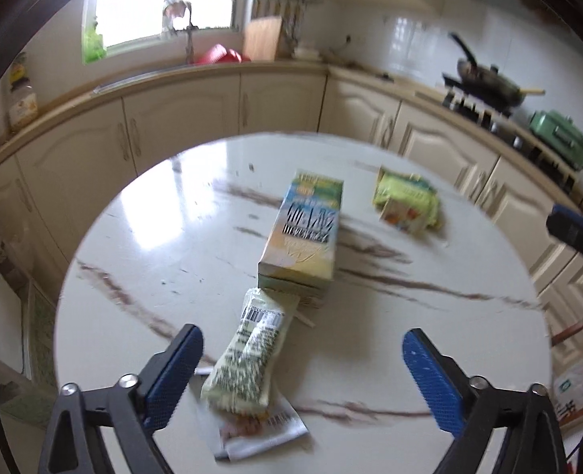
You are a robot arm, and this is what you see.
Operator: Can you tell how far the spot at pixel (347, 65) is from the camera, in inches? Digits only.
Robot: 55.0
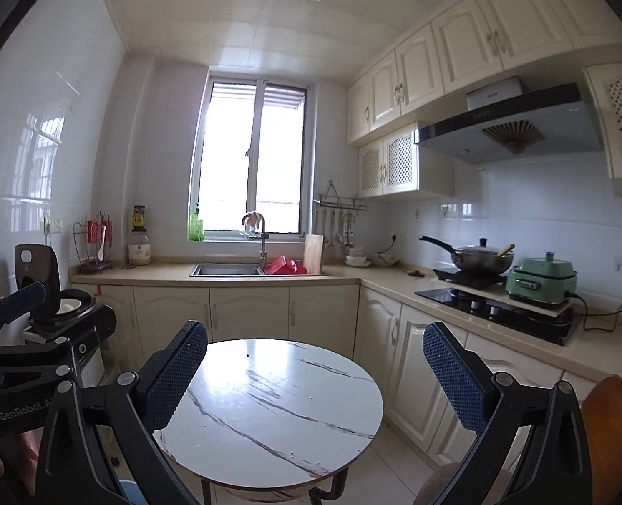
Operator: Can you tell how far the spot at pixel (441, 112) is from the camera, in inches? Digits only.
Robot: 42.2
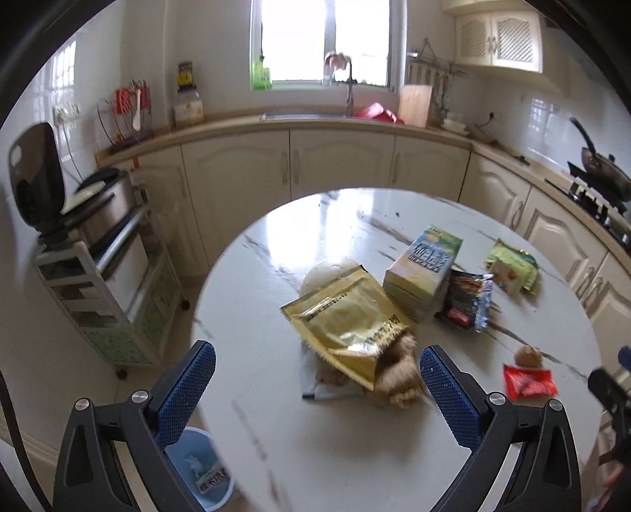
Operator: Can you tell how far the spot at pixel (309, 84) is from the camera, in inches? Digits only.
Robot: 43.1
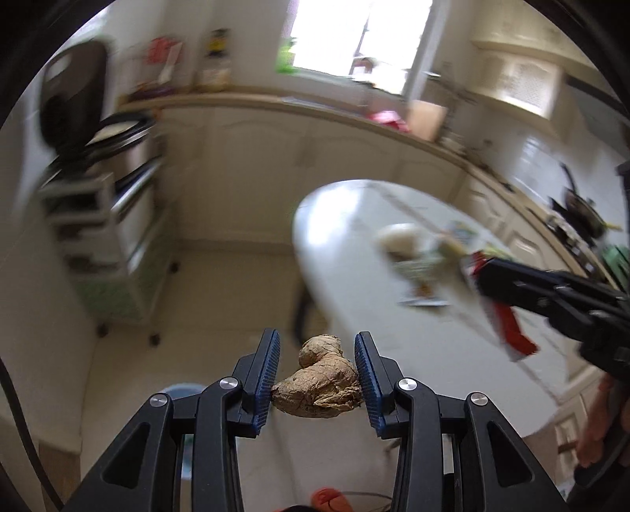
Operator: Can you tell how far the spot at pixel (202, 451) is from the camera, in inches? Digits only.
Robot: 2.1
